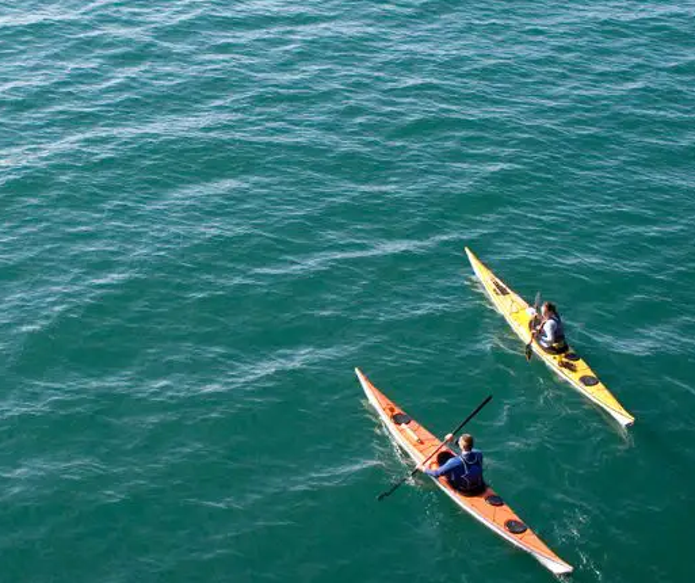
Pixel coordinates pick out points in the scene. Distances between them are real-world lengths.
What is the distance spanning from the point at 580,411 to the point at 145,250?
1883cm

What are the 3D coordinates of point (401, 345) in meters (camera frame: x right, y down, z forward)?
(2.06, 2.05, 39.77)

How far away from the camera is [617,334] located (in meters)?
40.7

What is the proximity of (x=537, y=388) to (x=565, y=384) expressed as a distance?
1.07 m

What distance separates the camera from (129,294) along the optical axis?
40993mm

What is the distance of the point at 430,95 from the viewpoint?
174 feet

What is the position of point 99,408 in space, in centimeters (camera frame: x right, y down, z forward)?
(-880, 415, 3625)

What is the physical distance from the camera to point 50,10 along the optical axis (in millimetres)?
58638

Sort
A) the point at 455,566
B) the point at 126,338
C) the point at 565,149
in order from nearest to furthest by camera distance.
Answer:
the point at 455,566
the point at 126,338
the point at 565,149

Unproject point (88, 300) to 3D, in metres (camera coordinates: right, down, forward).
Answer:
(-10.30, 0.35, 40.54)

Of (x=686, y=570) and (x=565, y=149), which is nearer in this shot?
(x=686, y=570)

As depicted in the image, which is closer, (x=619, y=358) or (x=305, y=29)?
(x=619, y=358)

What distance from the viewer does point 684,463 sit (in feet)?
117

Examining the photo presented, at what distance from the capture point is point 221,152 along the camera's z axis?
48574mm

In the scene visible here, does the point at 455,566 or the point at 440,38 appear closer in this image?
the point at 455,566

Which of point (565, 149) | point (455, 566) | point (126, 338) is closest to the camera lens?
point (455, 566)

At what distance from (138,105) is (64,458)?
2261 centimetres

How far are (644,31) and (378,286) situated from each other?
26830 mm

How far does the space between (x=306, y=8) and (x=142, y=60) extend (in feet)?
35.1

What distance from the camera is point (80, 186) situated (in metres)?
46.3

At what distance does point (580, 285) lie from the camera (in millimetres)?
42984

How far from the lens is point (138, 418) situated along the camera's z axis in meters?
36.0

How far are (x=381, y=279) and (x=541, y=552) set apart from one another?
47.3 feet
